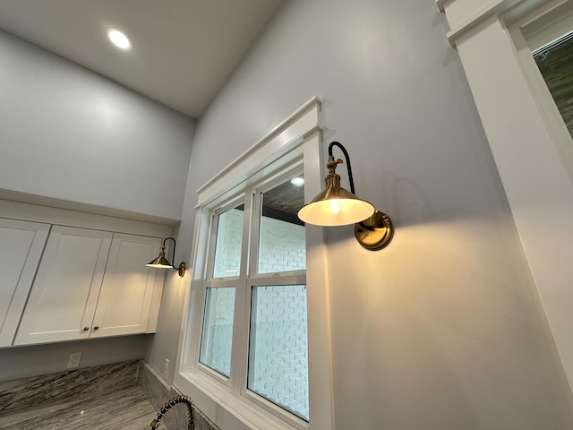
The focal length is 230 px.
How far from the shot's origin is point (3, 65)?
5.48ft

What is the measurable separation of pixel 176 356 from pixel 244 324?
749 mm

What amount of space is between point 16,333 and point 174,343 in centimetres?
106

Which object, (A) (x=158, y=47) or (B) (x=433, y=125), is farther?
(A) (x=158, y=47)

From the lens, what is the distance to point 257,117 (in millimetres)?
1465

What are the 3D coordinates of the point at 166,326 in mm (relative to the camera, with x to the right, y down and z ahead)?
(-1000, 926, 1913)

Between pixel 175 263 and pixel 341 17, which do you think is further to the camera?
pixel 175 263

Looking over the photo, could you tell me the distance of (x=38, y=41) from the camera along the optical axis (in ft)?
5.92

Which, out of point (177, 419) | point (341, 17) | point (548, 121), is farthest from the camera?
point (177, 419)

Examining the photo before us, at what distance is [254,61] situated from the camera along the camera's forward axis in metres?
1.66

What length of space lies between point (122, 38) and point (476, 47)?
2290 mm

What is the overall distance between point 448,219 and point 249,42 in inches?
75.3

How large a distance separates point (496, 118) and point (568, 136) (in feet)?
0.47

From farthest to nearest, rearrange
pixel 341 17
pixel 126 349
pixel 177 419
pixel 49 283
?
pixel 126 349
pixel 49 283
pixel 177 419
pixel 341 17

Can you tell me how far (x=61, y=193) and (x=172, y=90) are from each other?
50.3 inches

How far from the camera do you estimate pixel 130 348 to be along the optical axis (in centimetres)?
215

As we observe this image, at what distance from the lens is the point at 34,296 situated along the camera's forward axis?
5.54 ft

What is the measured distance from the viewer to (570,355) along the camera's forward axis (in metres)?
0.38

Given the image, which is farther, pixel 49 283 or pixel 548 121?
pixel 49 283

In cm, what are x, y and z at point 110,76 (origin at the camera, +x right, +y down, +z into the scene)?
(-159, -125, 209)

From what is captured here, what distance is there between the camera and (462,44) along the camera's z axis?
614mm

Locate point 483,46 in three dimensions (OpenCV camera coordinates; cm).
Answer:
(50, -42, 58)

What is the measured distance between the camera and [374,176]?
752mm
